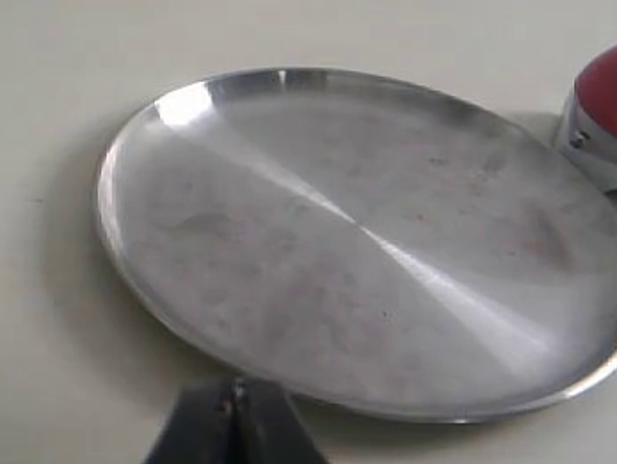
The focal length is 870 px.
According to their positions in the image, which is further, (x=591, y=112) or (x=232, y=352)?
(x=591, y=112)

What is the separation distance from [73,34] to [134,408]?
30.3 cm

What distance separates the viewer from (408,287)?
1.325ft

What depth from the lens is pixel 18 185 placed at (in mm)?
416

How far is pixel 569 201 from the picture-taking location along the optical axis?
1.522 ft

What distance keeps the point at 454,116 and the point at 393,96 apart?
3.6 centimetres

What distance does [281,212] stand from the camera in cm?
43.2

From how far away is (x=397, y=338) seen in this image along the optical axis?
14.79 inches

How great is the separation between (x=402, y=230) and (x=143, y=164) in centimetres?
13.4

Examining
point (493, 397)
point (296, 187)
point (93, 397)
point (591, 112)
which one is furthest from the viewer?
point (591, 112)

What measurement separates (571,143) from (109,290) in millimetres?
277

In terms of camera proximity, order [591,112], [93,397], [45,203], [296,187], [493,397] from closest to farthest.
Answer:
[93,397]
[493,397]
[45,203]
[296,187]
[591,112]

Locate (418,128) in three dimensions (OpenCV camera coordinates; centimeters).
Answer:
(6.3, -5.9, 50.9)

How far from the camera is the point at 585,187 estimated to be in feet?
1.538

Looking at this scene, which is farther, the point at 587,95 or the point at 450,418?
the point at 587,95

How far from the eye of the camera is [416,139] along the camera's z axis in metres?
0.503

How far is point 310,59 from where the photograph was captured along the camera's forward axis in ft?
1.863

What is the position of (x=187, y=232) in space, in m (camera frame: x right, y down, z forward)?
(-0.057, 0.000, 0.406)

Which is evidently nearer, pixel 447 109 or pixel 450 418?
pixel 450 418

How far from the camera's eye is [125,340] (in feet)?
1.145

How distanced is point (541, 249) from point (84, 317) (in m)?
0.223

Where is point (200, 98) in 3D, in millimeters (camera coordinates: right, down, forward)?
(-60, -74, 479)

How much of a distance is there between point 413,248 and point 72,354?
0.173m
